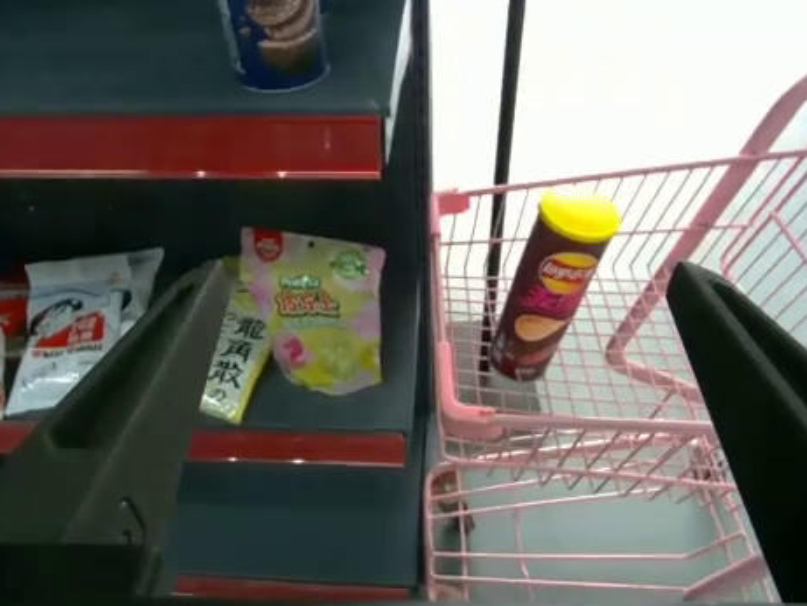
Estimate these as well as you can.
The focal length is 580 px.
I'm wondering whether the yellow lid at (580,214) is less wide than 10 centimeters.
yes
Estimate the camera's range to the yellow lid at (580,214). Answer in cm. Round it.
48 centimeters from the camera.
